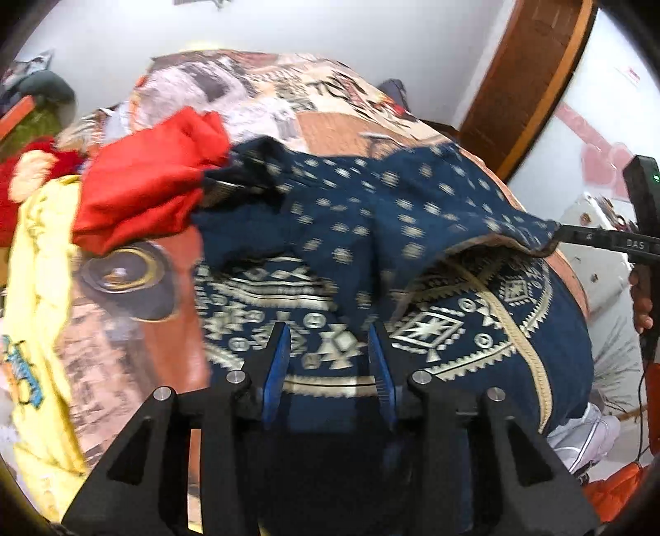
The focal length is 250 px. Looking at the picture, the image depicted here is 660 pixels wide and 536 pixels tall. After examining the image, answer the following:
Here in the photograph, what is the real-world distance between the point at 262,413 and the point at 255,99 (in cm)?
64.7

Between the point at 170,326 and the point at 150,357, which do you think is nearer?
the point at 150,357

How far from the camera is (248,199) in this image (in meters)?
0.24

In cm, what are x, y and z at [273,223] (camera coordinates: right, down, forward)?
(-5.3, -3.9, 22.7)

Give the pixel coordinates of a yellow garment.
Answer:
(37, 264)

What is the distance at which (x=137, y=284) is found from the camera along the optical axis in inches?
7.71

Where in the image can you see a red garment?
(152,190)

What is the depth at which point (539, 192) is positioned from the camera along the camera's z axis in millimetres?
881

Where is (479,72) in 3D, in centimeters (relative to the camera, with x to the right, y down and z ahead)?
(124.9, -162.6, 137.5)

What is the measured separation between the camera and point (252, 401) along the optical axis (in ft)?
0.21

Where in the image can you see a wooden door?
(532, 78)

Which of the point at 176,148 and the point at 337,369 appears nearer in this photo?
the point at 337,369

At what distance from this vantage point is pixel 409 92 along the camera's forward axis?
1.52 m

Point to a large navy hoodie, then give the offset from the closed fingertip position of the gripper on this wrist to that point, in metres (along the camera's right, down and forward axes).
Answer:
(371,230), offset (0.026, -0.057, 0.029)

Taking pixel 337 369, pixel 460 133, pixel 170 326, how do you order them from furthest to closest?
pixel 460 133 → pixel 170 326 → pixel 337 369

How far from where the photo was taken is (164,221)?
0.24 metres

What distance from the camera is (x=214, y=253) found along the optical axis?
0.21 metres

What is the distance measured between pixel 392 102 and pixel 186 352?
78.6cm

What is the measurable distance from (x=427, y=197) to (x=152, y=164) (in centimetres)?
31.6

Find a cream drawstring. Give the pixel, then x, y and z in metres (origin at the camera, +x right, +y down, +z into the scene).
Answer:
(526, 348), at (0.134, 0.057, 0.128)

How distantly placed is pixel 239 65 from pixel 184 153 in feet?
1.61

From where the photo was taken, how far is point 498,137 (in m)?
1.48
